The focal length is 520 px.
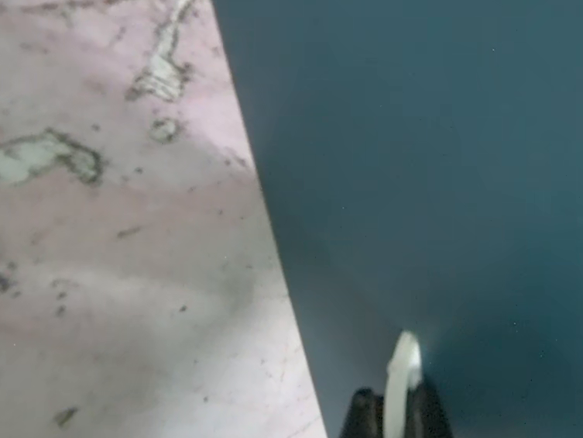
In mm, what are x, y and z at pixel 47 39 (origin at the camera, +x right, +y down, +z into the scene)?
(-34, -24, 79)

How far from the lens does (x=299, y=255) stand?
10.7 cm

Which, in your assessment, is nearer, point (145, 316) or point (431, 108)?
point (431, 108)

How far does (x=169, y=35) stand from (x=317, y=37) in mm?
28

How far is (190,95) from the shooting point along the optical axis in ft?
0.31

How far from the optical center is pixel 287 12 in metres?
0.08

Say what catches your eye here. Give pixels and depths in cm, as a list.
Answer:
- drawer handle [403,359]: 8.8 cm

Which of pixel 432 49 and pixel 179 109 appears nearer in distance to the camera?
pixel 432 49

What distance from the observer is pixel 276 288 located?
4.57 inches

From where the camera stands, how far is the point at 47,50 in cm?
7.9

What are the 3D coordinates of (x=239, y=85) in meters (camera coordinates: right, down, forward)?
(-0.009, -0.023, 0.097)

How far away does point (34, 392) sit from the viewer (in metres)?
0.09

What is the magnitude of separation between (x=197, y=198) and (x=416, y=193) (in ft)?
0.14

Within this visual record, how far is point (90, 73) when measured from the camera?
84 millimetres

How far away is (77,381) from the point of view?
9.4cm

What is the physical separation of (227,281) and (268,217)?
1.4 cm

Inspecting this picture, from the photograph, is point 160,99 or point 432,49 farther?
point 160,99

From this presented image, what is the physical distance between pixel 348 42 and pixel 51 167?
0.05 metres
